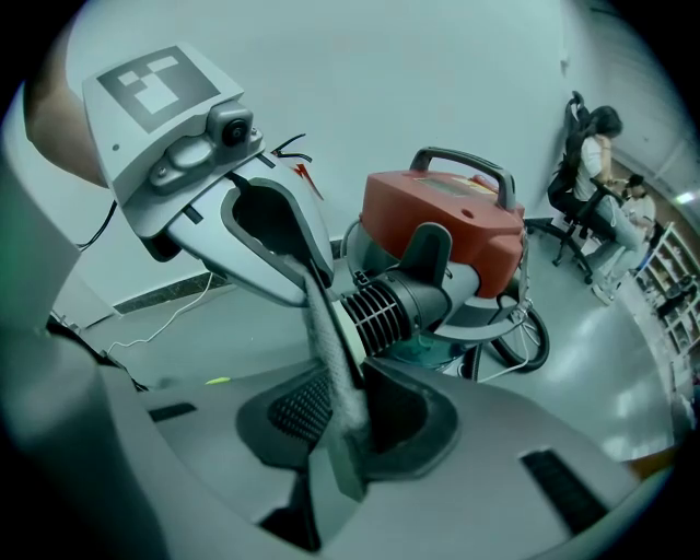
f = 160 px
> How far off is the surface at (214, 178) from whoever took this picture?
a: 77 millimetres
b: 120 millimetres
a
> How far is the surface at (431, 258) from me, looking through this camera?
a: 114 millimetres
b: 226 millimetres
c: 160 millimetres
a
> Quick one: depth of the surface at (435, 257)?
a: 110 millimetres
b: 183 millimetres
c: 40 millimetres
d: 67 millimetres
a
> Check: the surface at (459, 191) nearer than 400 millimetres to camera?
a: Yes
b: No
a
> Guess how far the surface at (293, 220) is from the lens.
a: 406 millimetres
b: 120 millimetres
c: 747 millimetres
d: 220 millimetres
b
